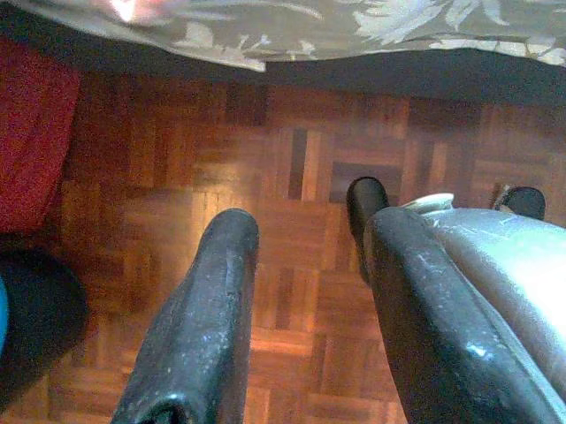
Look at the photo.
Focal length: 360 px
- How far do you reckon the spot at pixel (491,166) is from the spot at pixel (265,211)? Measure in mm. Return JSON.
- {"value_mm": 414}
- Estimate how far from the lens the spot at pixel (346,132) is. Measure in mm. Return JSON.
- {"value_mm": 639}
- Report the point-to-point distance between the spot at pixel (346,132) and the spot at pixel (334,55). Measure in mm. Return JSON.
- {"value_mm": 249}
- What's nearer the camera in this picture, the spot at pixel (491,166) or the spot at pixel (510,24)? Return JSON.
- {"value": "spot at pixel (510,24)"}
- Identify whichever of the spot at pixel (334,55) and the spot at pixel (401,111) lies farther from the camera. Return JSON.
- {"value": "spot at pixel (401,111)"}
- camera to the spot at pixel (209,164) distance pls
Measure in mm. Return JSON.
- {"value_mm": 662}
